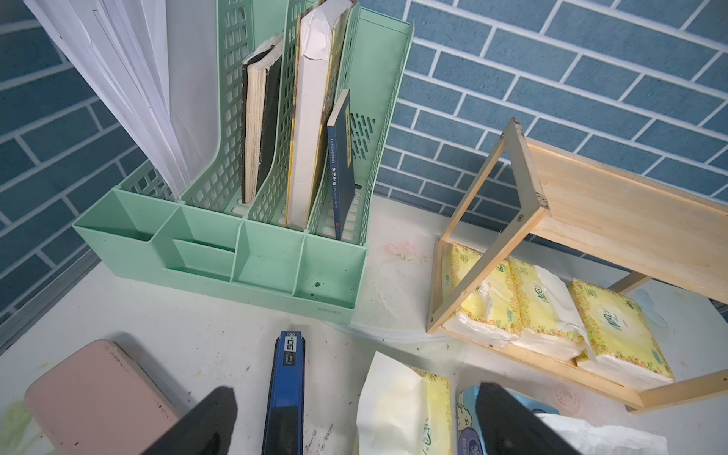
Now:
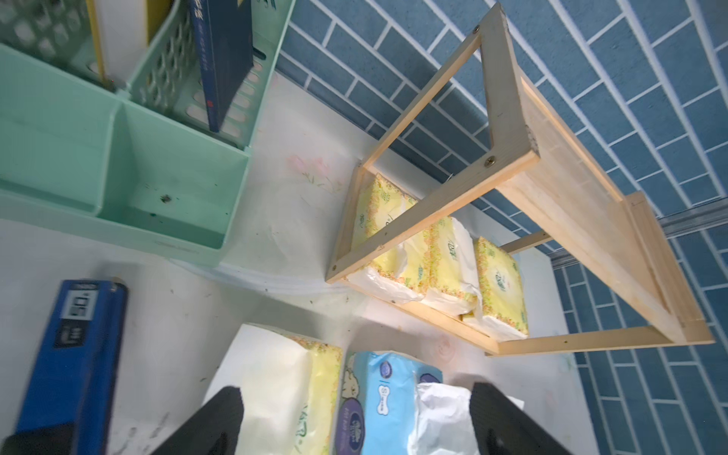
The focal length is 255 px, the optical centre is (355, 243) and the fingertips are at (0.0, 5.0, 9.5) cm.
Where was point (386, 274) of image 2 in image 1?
[476, 318]
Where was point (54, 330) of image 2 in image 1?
[282, 356]
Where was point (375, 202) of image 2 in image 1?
[456, 263]
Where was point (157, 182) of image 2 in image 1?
[312, 275]
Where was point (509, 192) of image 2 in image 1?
[541, 233]
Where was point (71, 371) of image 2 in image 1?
[292, 378]
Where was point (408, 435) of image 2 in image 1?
out of view
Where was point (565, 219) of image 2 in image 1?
[605, 242]
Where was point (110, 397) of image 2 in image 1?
[303, 405]
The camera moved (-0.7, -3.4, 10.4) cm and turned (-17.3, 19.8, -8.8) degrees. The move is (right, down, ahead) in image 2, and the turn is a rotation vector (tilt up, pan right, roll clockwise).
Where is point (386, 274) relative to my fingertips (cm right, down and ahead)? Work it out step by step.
In image 1: (476, 318)
Lens distortion: small, but non-square pixels can throw off triangulation
Estimated depth ~ 26.7 cm
Right of the camera ~ 3.2 cm
Down from the camera ~ 3.0 cm
From the fingertips = (right, down, depth) - fingertips = (3.2, 3.0, 26.7) - (0.0, 5.0, 9.5) = (3.2, -2.0, 17.2) cm
Between the fingers? no
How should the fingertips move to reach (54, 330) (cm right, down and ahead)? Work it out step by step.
In image 1: (282, 356)
Lens distortion: small
With the camera's turn undone = (282, 356) rotated by (17.3, -19.8, 8.8) degrees = (169, 264)
Disparity in x = 169 - 54 = 115 px
Pixels from centre = 169 - 355 = -186 px
Depth = (focal length * move right - pixels from centre * move ahead) / disparity = (255 * (-0.7) - (-186) * 10.4) / 115 = (-178.5 - (-1934.4)) / 115 = 1755.9 / 115 = 15.3 cm
Right of the camera ~ -18.1 cm
Down from the camera ~ 4.8 cm
From the fingertips = (right, down, depth) - fingertips = (-18.1, 4.8, 15.3) - (0.0, 5.0, 9.5) = (-18.1, -0.2, 5.8) cm
Between the fingers? no
